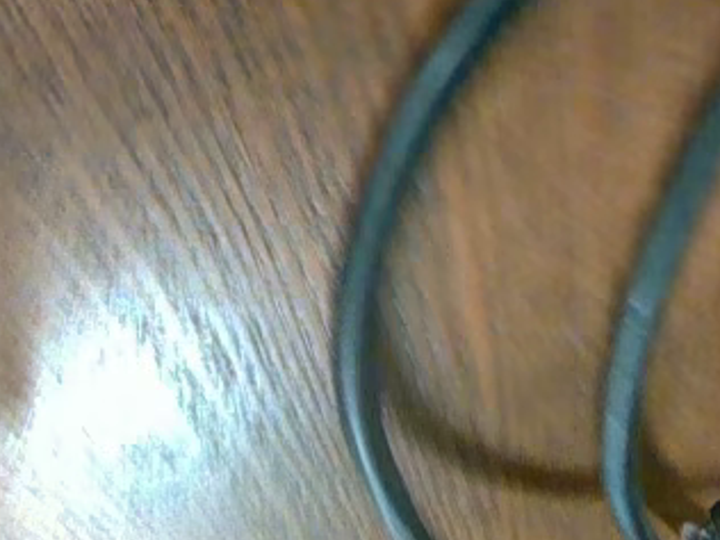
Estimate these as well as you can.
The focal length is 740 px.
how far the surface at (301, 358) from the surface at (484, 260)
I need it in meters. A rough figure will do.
0.03 m
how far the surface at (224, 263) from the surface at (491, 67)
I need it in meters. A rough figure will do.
0.04 m
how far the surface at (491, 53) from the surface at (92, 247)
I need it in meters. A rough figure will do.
0.05 m
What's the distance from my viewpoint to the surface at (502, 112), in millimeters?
82 mm
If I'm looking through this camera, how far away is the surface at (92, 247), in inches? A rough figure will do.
3 in
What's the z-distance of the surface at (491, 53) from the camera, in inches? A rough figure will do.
3 in
